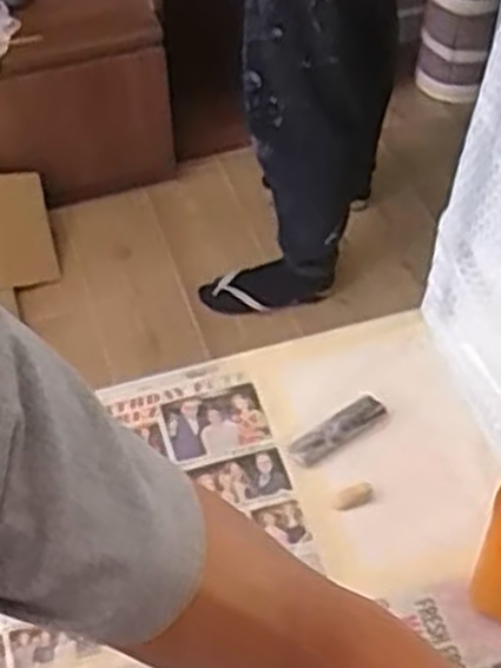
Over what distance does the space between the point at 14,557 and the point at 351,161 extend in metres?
1.58

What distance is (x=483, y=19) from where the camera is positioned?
2281 mm

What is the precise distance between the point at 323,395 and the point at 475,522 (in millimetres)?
172

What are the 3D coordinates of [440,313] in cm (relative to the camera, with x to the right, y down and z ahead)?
(16.5, -1.6, 84.3)

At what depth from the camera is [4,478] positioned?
0.26m

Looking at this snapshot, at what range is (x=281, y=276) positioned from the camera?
196.9 cm

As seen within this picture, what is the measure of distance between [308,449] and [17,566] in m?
0.52

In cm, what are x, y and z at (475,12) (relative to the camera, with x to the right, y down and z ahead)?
(50.9, -72.2, 229.1)

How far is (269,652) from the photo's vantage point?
32.5cm

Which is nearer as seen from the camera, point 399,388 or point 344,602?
point 344,602

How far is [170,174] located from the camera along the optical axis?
235.7 centimetres

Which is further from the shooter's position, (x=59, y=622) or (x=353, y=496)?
(x=353, y=496)

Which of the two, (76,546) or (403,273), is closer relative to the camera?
(76,546)

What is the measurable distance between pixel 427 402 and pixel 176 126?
163.0 centimetres

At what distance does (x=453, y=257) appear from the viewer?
0.79 metres

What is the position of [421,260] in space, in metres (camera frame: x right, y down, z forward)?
(0.379, -0.158, 2.162)

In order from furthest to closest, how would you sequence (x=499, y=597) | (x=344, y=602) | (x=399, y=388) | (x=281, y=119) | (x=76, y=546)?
(x=281, y=119)
(x=399, y=388)
(x=499, y=597)
(x=344, y=602)
(x=76, y=546)

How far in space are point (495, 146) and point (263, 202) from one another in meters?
1.59

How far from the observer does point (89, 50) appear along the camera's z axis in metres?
2.10

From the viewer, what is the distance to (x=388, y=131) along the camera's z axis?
2.68 meters

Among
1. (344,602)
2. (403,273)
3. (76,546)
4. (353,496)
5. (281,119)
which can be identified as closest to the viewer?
(76,546)

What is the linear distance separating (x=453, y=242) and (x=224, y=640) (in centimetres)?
53.5

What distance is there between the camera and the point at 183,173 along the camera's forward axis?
2.36 metres
